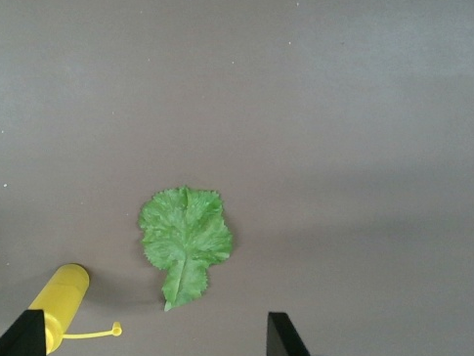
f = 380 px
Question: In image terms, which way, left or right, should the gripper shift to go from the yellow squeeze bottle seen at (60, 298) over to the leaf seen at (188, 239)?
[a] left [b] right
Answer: b

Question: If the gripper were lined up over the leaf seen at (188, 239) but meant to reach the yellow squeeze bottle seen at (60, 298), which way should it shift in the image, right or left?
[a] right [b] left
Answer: b

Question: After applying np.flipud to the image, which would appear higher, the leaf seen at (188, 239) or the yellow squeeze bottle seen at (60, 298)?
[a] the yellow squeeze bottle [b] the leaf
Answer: a

